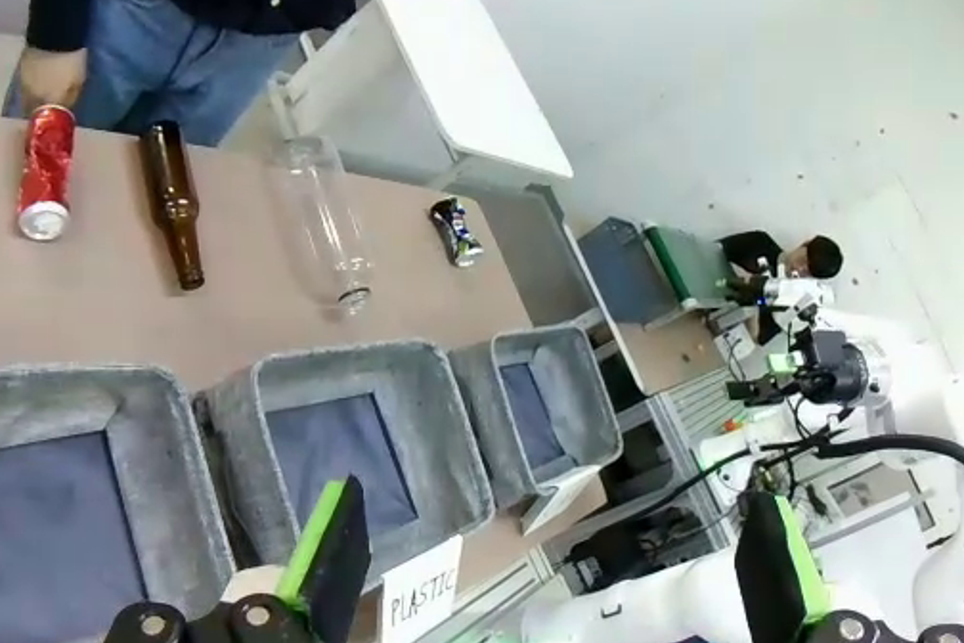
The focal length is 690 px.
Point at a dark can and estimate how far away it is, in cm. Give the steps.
Position in the image: (456, 230)
Endpoints: (441, 201), (471, 265)
Span in pixels = √((471 − 441)² + (265 − 201)²) = 71 px
Actual span ≈ 11.6 cm
Distance = focal length × actual span / span in pixels = 690 × 11.6 / 71 = 112.7 cm
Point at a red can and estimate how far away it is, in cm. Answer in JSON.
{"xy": [44, 173], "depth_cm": 52.1}
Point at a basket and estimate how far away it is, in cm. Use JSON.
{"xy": [591, 391], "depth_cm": 110.3}
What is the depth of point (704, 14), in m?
2.956
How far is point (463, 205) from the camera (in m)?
1.230
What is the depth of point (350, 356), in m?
0.701
